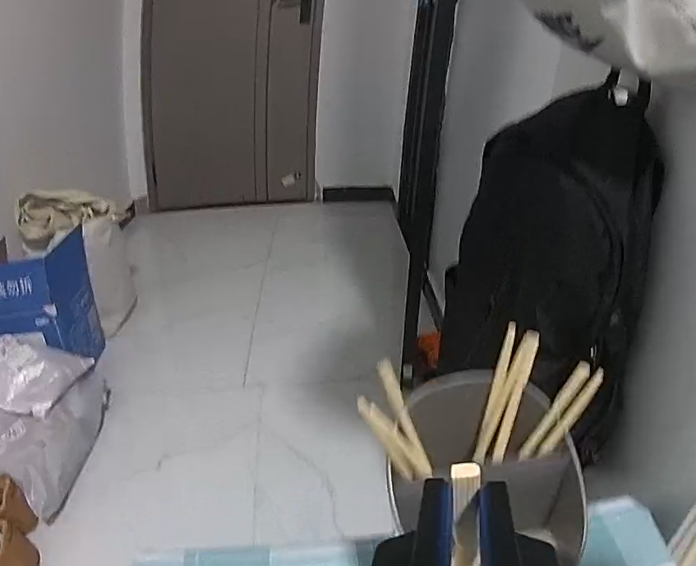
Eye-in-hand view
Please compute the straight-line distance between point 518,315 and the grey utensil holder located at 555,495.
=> 21.7 cm
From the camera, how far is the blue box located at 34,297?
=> 106.8 cm
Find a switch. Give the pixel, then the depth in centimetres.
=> Not visible
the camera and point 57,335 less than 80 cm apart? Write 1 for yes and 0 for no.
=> 0
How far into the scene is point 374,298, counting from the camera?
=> 162.8 cm
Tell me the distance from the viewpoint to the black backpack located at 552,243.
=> 41.7 cm
